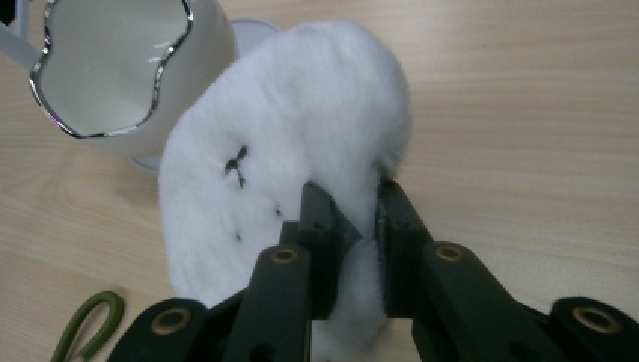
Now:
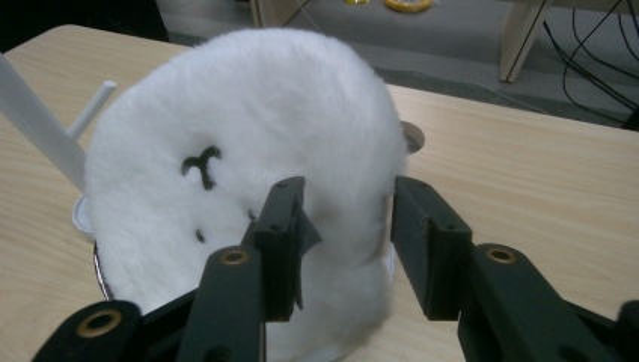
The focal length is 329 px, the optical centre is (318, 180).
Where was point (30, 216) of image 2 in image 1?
[40, 127]
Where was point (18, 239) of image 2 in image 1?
[35, 143]
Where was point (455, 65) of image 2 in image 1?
out of view
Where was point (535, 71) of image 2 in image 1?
out of view
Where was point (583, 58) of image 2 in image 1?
out of view
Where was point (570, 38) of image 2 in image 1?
out of view
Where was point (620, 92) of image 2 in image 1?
out of view
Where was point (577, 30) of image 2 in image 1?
out of view
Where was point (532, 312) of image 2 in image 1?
on the gripper
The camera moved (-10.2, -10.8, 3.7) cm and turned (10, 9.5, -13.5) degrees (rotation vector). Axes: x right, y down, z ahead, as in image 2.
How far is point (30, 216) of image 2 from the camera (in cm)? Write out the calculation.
Same point in image 1: (40, 127)
Lens distortion: small
Without the rotation = (40, 127) rotated by (-10, -9.5, 13.5) degrees = (-40, 102)
Shift in y = 102 − 216 = -114 px
Pixels from centre = 102 − 180 = -78 px
Depth = (focal length × move down − pixels from centre × move ahead) ÷ shift = (329 × (-10.8) − (-78) × 3.7) ÷ (-114) = (-3553.2 − (-288.6)) ÷ (-114) = -3264.6 ÷ (-114) = 28.6 cm
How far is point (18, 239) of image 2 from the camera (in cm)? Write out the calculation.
Same point in image 1: (35, 143)
Lens distortion: small
Without the rotation = (35, 143) rotated by (-10, -9.5, 13.5) degrees = (-54, 117)
Shift in y = 117 − 239 = -122 px
Pixels from centre = 117 − 180 = -63 px
Depth = (focal length × move down − pixels from centre × move ahead) ÷ shift = (329 × (-10.8) − (-63) × 3.7) ÷ (-122) = (-3553.2 − (-233.1)) ÷ (-122) = -3320.1 ÷ (-122) = 27.2 cm
